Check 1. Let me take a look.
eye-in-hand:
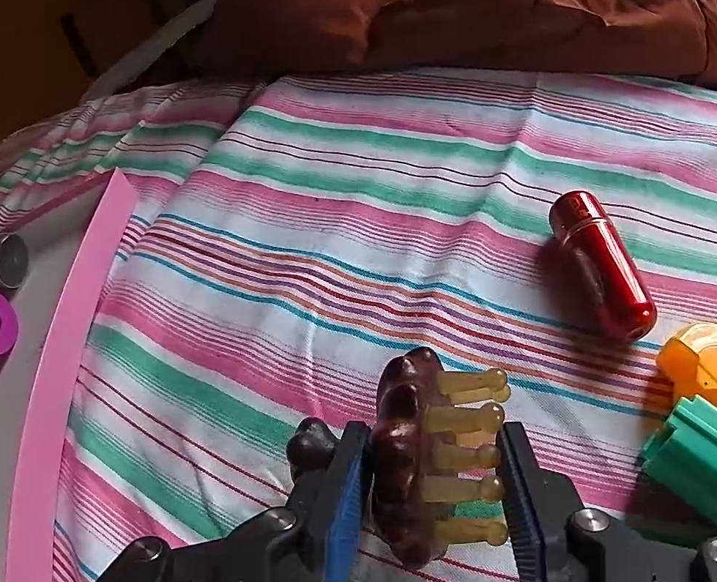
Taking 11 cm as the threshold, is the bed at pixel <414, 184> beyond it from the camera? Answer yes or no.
yes
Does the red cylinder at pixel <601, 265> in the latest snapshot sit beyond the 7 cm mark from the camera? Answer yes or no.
yes
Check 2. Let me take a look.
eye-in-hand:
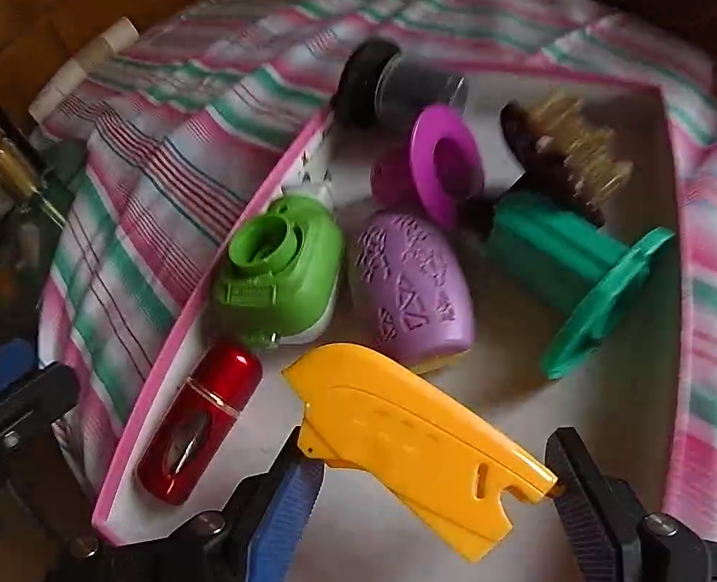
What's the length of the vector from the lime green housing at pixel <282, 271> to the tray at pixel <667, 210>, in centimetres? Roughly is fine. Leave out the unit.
16
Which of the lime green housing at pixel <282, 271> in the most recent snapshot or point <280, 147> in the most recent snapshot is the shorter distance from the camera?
lime green housing at pixel <282, 271> in the most recent snapshot
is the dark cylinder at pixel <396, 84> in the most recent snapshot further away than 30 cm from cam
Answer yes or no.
no
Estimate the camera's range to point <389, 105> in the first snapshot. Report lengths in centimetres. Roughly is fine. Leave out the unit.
29
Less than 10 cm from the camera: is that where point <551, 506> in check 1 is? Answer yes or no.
yes
